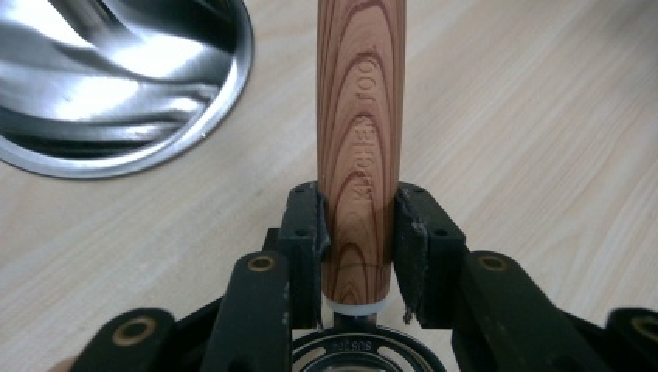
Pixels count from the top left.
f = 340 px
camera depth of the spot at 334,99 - 3.5 inches
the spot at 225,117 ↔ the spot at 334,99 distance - 3.8 inches
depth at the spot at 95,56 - 6.5 inches
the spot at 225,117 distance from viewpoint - 6.7 inches
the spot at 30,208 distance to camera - 5.8 inches
